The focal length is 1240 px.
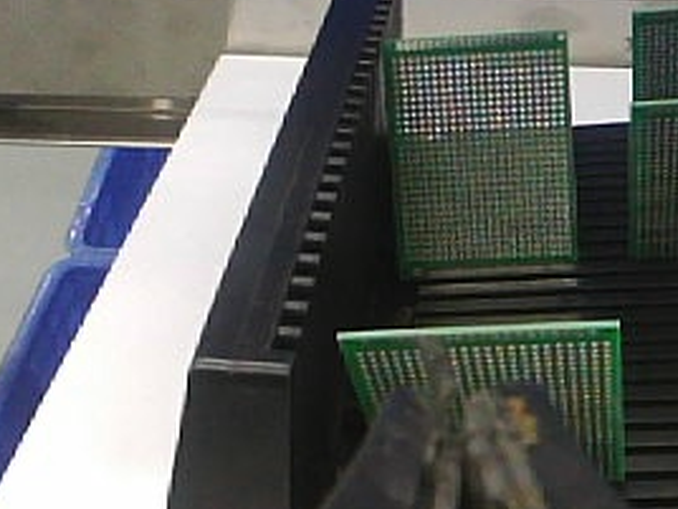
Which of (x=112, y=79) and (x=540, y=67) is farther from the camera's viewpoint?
(x=112, y=79)

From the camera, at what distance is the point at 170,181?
50.5 centimetres

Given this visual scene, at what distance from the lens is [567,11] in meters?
0.570

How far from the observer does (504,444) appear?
10.0cm

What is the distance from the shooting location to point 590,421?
0.288 m

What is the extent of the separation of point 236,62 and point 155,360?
21.9 centimetres

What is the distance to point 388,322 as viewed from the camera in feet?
1.249

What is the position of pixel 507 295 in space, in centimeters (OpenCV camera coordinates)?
(5.3, 1.3, 39.2)

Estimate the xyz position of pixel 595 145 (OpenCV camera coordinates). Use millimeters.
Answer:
(97, -41, 464)

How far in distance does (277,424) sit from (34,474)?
0.144m

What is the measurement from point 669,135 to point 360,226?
93 millimetres

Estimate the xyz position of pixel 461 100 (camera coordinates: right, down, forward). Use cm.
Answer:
(3.9, -4.9, 39.4)

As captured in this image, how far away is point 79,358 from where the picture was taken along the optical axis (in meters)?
0.419

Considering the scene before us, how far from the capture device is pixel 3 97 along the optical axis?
65.3 centimetres

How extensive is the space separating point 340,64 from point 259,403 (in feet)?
0.487

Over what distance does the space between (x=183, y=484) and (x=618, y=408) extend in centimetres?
9.8

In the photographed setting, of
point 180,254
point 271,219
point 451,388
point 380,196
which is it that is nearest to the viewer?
point 451,388

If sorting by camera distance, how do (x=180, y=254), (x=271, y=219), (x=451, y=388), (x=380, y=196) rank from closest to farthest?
(x=451, y=388)
(x=271, y=219)
(x=380, y=196)
(x=180, y=254)

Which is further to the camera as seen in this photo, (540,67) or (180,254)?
(180,254)

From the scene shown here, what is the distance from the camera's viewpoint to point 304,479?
0.271m

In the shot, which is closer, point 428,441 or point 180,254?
point 428,441

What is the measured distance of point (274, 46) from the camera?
0.601 m

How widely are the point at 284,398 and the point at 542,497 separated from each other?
0.166 meters
